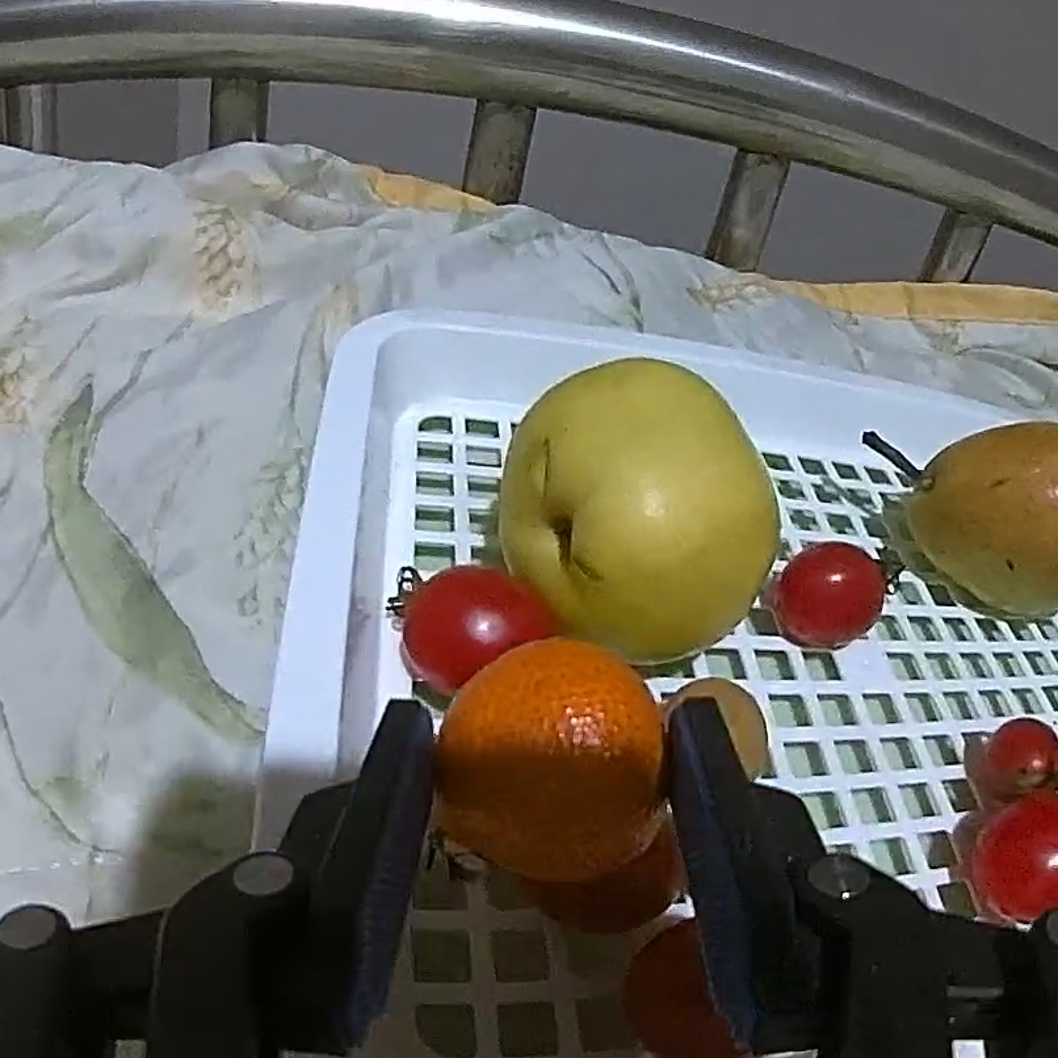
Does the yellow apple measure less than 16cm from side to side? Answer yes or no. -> yes
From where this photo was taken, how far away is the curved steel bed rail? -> 33.3cm
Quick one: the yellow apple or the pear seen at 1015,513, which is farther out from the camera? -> the pear
